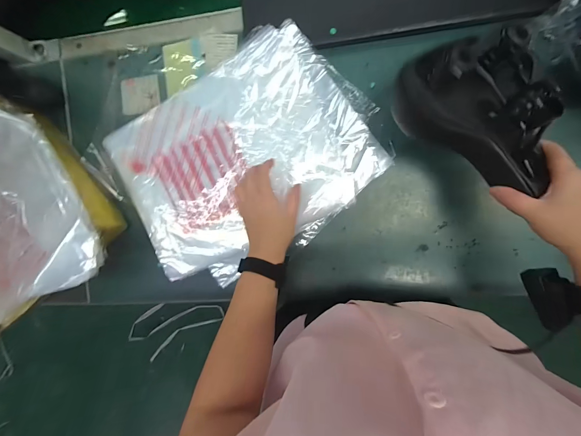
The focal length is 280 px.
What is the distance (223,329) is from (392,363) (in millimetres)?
230

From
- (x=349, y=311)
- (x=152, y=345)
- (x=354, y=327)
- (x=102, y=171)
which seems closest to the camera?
(x=354, y=327)

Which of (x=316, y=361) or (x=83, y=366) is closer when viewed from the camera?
(x=316, y=361)

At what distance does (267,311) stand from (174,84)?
450mm

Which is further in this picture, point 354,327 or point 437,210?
point 437,210

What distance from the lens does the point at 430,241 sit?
0.488 metres

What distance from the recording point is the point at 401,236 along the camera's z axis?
49.4 cm

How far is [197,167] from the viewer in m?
0.538

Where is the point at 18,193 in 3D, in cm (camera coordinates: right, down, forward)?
(-49.2, -4.4, 50.9)

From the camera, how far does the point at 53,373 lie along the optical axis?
1499 millimetres

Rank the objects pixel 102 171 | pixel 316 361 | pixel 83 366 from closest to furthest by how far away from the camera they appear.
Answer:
pixel 316 361 → pixel 102 171 → pixel 83 366

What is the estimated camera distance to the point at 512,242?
18.60 inches

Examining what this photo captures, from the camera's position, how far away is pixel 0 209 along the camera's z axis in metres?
0.533

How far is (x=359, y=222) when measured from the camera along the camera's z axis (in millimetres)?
500

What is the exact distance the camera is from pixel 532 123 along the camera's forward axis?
30.0 cm

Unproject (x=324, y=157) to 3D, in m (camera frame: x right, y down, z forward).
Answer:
(0.059, -0.107, 0.497)

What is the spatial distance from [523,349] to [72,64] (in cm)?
88.6

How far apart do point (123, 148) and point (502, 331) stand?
696 mm

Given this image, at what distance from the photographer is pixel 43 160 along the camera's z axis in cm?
47.0

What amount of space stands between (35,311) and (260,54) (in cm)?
152.5

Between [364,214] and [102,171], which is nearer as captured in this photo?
[364,214]

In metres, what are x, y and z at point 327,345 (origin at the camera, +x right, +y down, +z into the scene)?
(0.038, 0.128, 0.283)

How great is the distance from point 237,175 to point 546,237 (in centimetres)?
45.0
